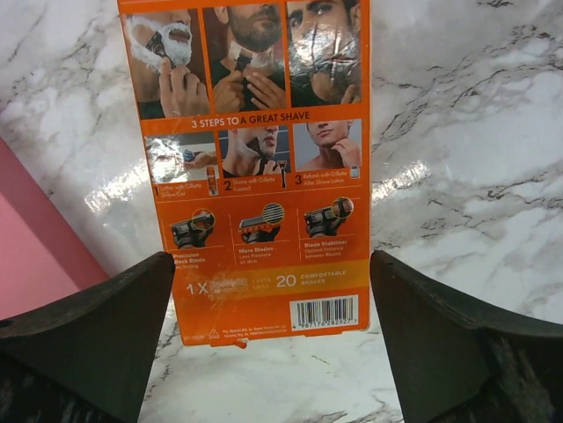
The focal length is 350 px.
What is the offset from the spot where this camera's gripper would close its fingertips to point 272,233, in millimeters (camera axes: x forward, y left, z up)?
(12, -1, 10)

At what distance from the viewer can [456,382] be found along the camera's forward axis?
75 millimetres

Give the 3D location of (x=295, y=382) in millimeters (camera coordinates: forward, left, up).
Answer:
(220, -7, -108)

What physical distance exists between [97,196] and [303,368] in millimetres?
158

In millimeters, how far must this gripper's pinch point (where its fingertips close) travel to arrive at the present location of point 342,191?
45

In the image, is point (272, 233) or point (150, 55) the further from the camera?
point (272, 233)

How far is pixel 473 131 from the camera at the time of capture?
6.99 inches

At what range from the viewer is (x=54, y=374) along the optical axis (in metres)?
0.073

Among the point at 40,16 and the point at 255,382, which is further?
the point at 255,382

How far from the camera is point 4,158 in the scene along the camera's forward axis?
0.162m

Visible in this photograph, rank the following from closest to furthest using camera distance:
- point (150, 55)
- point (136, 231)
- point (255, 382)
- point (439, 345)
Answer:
point (439, 345)
point (150, 55)
point (136, 231)
point (255, 382)

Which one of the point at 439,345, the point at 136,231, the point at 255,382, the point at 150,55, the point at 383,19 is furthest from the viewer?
the point at 255,382

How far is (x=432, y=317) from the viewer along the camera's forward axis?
3.39 inches

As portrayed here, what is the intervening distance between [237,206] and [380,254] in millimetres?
65

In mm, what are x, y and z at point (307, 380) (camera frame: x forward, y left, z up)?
(220, -15, -107)

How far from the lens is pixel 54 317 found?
80mm

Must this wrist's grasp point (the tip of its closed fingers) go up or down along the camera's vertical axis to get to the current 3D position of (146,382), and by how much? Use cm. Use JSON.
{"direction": "down", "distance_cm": 4.0}

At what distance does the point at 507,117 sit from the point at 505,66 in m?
0.025

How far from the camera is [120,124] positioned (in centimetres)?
16.8

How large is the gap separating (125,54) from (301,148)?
0.306ft

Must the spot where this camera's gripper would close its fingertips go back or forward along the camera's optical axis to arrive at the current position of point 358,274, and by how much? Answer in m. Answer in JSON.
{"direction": "forward", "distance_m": 0.022}

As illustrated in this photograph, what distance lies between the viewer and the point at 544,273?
20.5 cm

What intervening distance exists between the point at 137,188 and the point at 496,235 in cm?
20.0

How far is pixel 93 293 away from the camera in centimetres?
9.6

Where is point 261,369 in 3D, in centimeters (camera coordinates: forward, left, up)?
(21.6, 1.4, -9.8)

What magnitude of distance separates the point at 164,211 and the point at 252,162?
0.046 metres

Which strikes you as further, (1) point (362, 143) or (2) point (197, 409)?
(2) point (197, 409)
